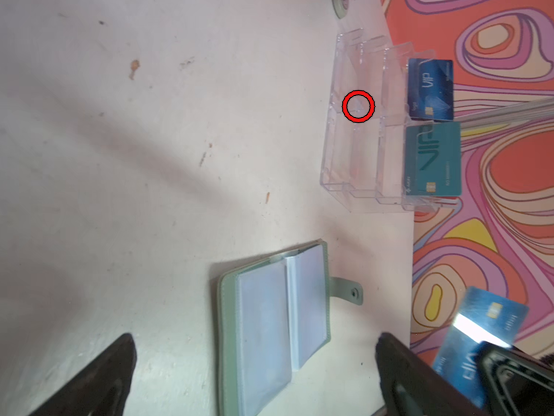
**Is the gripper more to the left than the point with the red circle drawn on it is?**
yes

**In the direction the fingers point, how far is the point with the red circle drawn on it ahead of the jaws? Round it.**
Approx. 26 centimeters.

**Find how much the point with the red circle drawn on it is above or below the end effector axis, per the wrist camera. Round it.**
You need 6 centimeters up.

